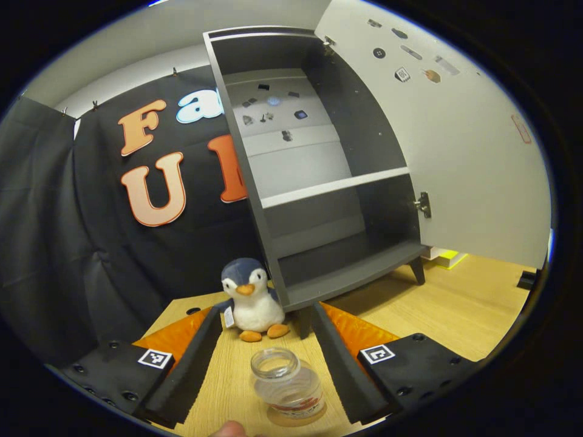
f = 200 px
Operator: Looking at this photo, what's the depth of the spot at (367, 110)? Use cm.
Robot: 44.5
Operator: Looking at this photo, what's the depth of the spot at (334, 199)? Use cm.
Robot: 64.8
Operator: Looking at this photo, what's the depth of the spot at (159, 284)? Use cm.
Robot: 73.7
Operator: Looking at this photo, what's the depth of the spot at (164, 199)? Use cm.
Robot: 70.6
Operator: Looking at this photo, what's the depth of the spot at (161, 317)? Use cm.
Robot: 54.5
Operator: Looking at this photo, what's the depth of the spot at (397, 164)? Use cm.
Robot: 43.9
